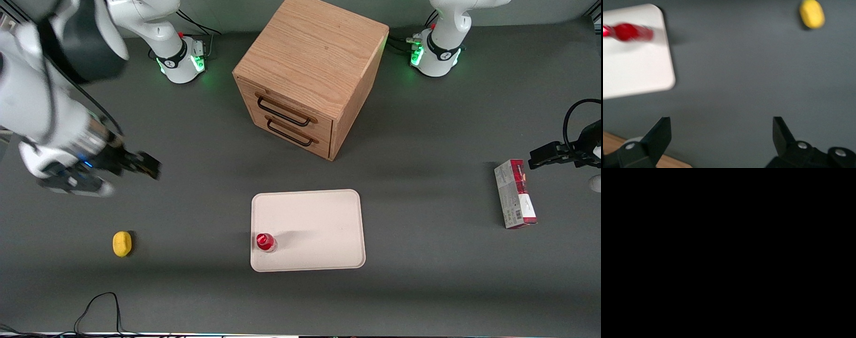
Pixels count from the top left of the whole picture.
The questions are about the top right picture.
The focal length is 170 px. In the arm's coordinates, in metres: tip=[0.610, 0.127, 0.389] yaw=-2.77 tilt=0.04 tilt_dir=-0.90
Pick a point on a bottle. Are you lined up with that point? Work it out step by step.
Bottle: at (625, 32)
Where the gripper would land: (729, 66)
Gap right in the picture: about -0.236 m
Gap up in the picture: about 0.102 m
Picture right, in the arm's axes = (cos(yaw), sin(yaw)) = (cos(-2.77), sin(-2.77)) = (-0.932, -0.363)
Picture up, in the arm's axes = (-sin(yaw), cos(yaw)) = (0.363, -0.932)
Move = gap right * picture right + gap up * picture up = -0.236 * (-0.932, -0.363) + 0.102 * (0.363, -0.932) = (0.257, -0.009) m
Goal = tip + move = (0.610, 0.127) + (0.257, -0.009) = (0.867, 0.118) m
Distance to move = sqrt(0.257^2 + (-0.009)^2) = 0.257 m
Lined up (within 0.02 m)? 0.257 >= 0.02, so no
